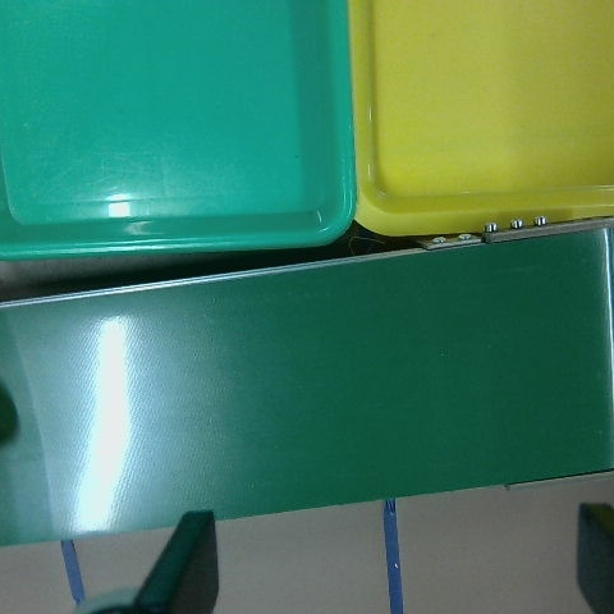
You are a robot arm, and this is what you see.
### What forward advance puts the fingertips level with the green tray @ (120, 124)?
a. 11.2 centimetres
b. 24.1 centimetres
b.

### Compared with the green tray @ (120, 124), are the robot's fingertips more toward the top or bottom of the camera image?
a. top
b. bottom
b.

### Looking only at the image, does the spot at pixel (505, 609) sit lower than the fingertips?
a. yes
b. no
a.

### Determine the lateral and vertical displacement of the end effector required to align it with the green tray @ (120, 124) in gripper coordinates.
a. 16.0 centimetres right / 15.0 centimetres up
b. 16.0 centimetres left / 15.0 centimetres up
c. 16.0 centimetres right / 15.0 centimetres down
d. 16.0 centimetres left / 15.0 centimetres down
b.

